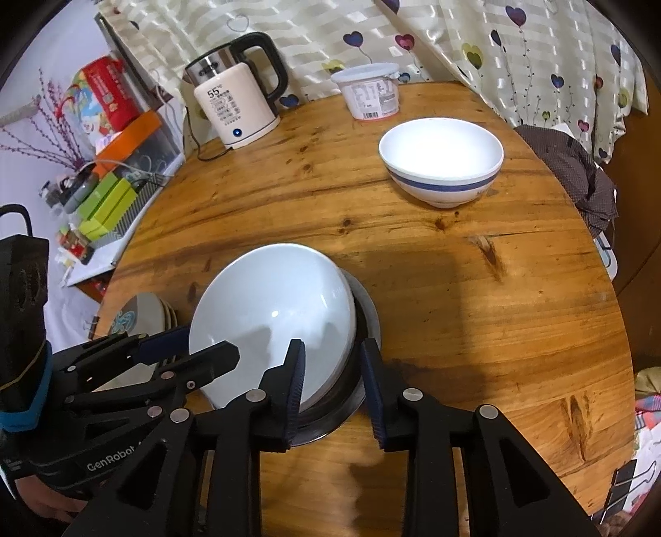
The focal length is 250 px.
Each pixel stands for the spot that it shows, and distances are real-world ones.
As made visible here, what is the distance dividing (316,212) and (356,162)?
97mm

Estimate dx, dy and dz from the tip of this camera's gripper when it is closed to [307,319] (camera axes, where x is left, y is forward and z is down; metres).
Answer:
(0.016, 0.035, -0.011)

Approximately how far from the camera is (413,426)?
6.6 cm

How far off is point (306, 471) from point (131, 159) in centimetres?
86.4

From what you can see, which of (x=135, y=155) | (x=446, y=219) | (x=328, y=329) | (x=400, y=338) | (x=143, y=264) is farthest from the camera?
(x=135, y=155)

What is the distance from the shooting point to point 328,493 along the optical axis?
125 millimetres

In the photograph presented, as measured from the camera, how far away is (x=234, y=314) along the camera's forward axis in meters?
0.172

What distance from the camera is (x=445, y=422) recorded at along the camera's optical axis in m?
0.061

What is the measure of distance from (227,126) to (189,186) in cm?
15.2

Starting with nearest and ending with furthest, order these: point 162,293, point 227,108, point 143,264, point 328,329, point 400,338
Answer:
point 328,329
point 400,338
point 162,293
point 143,264
point 227,108

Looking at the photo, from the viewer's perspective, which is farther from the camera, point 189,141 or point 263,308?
point 189,141

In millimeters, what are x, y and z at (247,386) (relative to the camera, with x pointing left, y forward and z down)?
(54, 152, 70)

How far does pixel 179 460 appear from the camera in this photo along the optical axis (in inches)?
1.72

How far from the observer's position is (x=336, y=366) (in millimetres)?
118

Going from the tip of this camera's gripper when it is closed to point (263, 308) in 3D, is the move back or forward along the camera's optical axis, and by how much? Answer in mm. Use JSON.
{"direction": "forward", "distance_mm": 48}

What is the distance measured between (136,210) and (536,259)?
0.805 m

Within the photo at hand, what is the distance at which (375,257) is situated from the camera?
215mm

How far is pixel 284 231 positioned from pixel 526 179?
28.4 cm

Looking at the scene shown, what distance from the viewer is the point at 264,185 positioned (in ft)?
1.114

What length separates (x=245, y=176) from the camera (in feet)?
1.241

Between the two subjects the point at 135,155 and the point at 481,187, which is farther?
the point at 135,155

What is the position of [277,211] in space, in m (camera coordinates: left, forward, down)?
(0.064, 0.294, -0.084)

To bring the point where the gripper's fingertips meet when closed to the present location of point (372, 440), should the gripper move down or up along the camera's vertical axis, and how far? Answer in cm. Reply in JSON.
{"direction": "down", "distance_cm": 6.7}

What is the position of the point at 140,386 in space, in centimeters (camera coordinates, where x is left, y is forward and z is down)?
(8.9, 8.7, 4.9)

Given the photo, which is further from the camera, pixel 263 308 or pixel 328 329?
pixel 263 308

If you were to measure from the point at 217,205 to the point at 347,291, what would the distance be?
1.039ft

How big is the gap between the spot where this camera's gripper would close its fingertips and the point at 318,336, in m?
0.025
